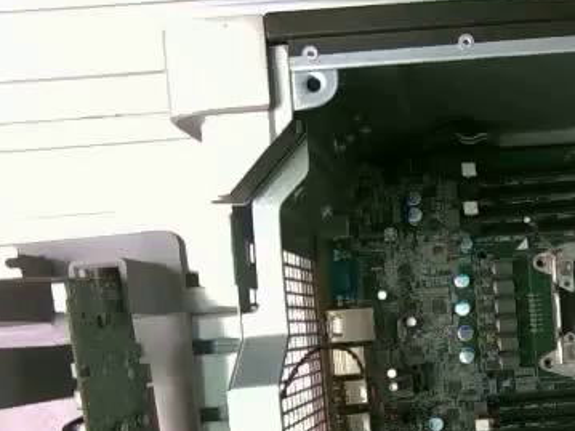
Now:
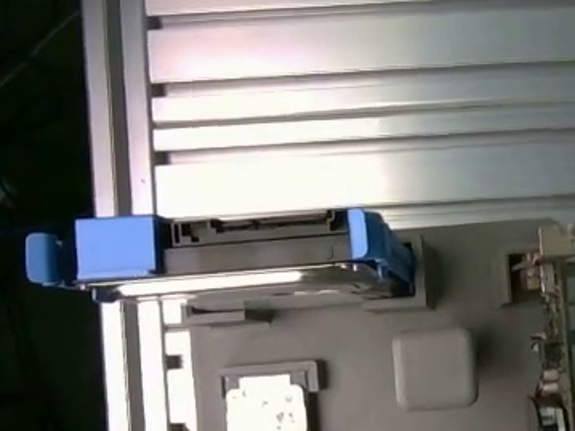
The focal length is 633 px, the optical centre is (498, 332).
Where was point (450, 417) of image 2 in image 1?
hidden
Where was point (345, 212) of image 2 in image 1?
out of view
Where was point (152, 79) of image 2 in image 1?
out of view
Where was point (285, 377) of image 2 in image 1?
out of view
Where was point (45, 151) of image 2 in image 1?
out of view
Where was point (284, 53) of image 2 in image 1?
out of view
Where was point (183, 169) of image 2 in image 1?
out of view
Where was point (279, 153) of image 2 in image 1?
out of view
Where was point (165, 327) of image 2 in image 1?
out of view
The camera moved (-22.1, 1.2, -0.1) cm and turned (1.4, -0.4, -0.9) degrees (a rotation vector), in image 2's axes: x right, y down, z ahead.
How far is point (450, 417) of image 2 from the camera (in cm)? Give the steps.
Same point in image 1: hidden, so can't triangulate
Estimated depth ≈ 36.8 cm
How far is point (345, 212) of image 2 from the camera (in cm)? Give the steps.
Same point in image 1: out of view, so can't triangulate
Estimated depth ≈ 21.5 cm
